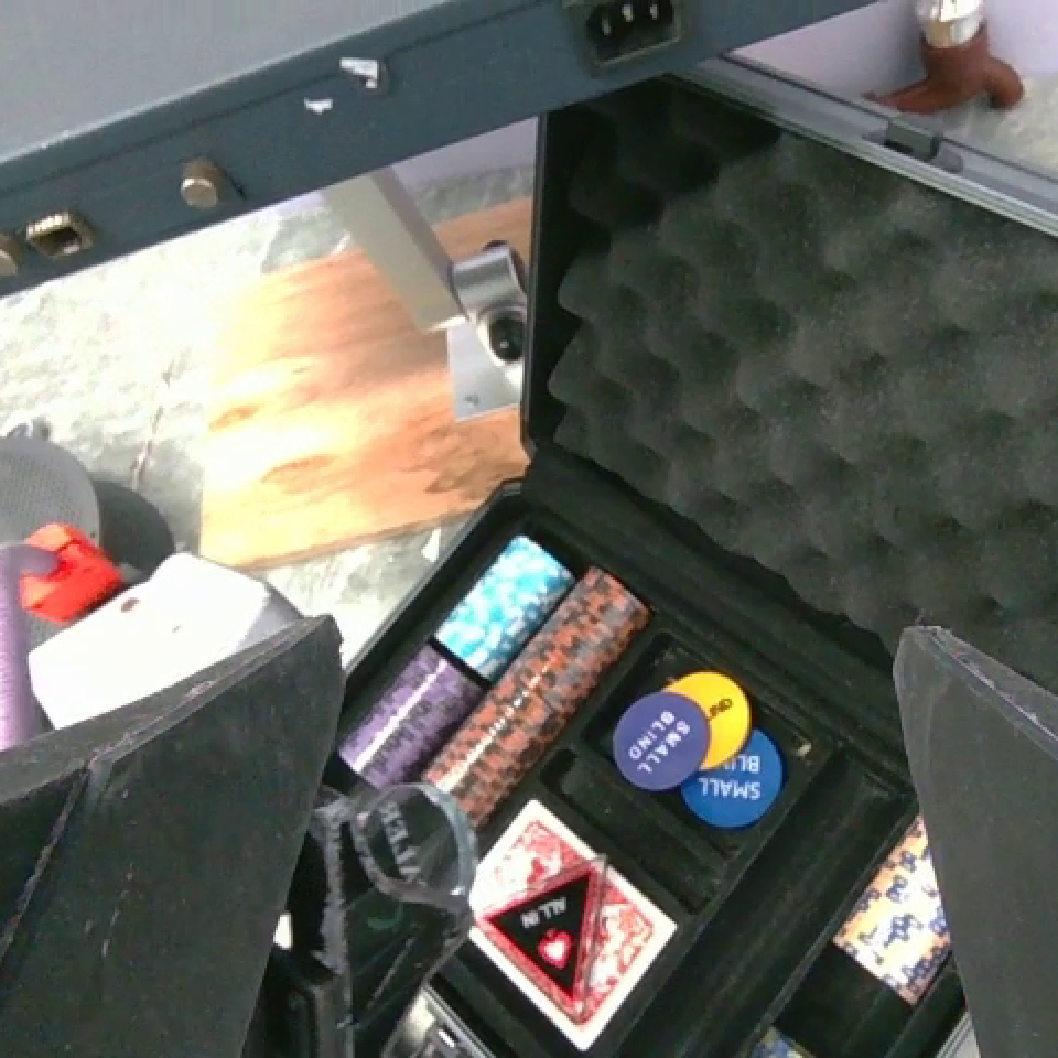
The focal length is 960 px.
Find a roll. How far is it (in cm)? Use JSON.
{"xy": [505, 737], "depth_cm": 45.3}
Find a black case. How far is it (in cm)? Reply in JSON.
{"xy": [759, 887], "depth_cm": 42.6}
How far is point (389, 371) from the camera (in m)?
0.603
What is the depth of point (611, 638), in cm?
46.6
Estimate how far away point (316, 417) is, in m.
0.603
